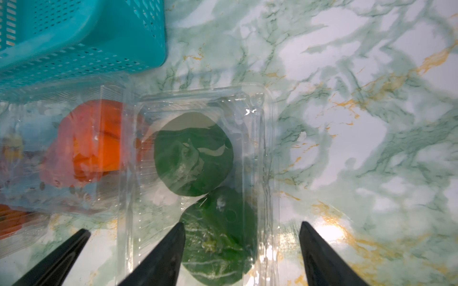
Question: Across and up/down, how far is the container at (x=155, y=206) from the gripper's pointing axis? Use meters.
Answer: 0.105 m left and 0.073 m down.

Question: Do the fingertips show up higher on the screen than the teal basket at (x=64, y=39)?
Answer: No.

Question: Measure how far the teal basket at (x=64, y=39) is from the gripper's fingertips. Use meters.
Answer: Approximately 0.170 m.

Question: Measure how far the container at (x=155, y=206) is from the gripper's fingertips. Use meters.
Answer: Approximately 0.152 m.

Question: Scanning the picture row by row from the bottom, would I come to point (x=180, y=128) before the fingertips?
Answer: No.

